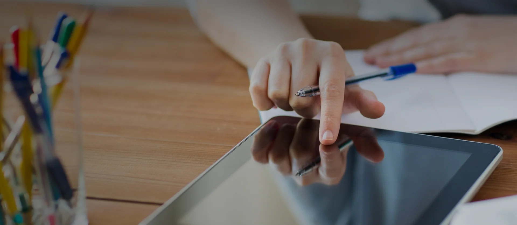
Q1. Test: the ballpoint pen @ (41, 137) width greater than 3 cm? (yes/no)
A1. no

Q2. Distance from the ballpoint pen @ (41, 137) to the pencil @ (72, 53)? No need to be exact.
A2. around 7 cm

